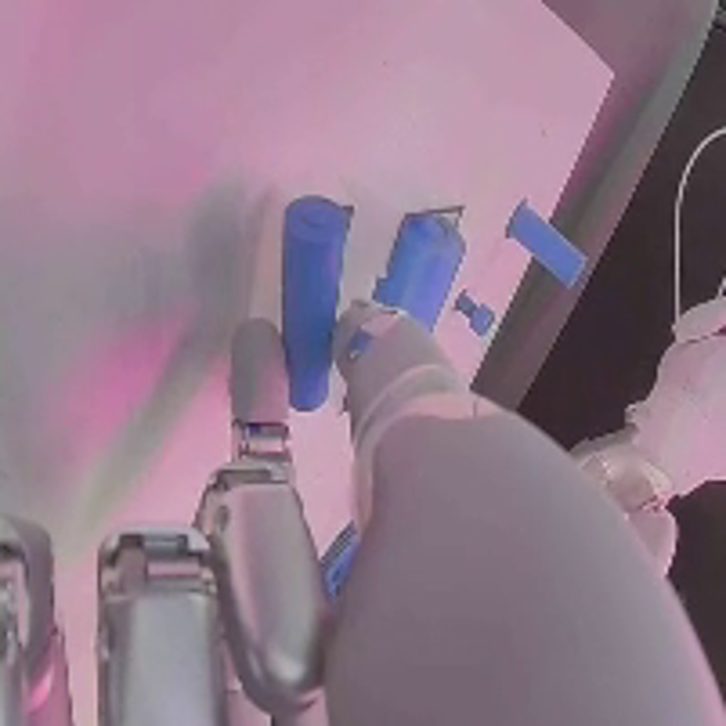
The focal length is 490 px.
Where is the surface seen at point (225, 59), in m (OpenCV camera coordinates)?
(-0.028, -0.052, 0.095)

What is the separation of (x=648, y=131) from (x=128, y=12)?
56.7 centimetres

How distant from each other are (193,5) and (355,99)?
2.20 inches

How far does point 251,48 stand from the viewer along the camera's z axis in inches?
3.86

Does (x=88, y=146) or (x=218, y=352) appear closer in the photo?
(x=88, y=146)

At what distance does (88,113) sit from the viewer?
0.254 feet

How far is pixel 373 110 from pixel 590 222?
1.311ft

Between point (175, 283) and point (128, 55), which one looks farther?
point (175, 283)

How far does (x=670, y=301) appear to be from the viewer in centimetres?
61.1

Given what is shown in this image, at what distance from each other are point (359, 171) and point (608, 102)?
267mm

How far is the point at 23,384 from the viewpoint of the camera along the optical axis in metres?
0.089

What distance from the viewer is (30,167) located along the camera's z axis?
73 mm

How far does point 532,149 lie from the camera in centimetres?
24.3

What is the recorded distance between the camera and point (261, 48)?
0.100 metres

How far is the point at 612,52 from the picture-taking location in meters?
0.272

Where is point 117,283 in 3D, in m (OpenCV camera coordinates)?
(-0.053, -0.015, 0.099)

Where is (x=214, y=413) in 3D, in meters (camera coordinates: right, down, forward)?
(-0.047, 0.012, 0.150)

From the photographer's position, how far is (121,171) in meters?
0.088

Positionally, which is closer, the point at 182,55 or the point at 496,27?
the point at 182,55

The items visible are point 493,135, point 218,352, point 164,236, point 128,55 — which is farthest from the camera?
point 493,135

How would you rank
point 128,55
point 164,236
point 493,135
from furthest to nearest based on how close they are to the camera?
point 493,135 → point 164,236 → point 128,55

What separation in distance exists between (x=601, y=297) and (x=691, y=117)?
24.7 centimetres

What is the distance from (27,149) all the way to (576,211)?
0.400m
